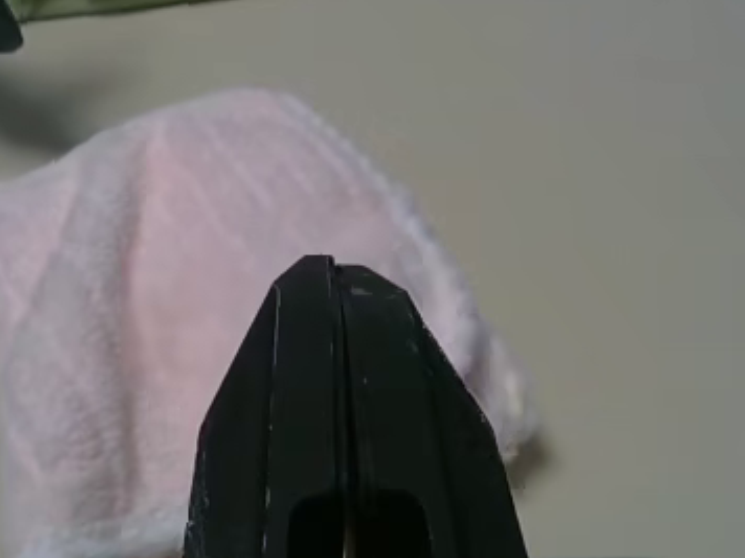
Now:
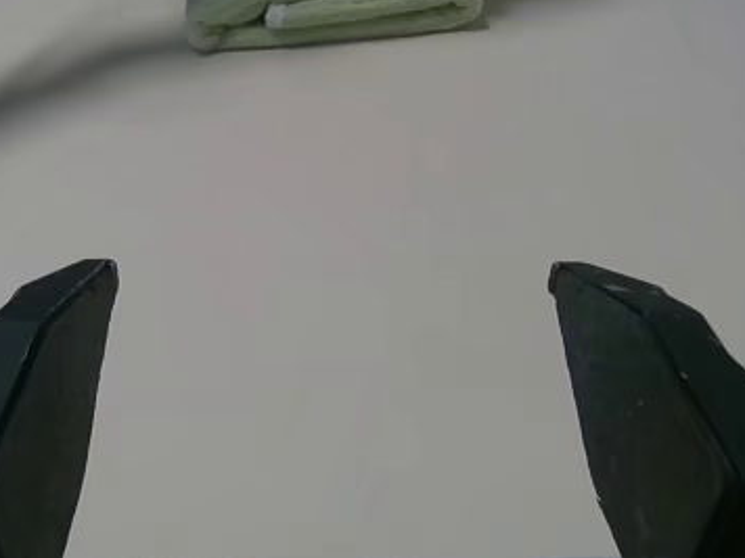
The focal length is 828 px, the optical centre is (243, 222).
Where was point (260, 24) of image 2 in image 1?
out of view
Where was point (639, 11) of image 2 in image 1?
out of view
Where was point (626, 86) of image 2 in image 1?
[425, 36]
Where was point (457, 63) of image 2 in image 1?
[269, 21]
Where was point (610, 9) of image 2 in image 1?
out of view
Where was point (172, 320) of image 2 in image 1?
out of view
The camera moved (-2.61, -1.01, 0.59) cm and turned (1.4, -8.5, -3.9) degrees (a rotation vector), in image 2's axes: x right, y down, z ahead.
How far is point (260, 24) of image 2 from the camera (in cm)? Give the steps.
Same point in image 1: out of view, so can't triangulate
Depth ≈ 48.8 cm
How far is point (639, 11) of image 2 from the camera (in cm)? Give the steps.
Same point in image 1: out of view, so can't triangulate
Depth ≈ 47.9 cm
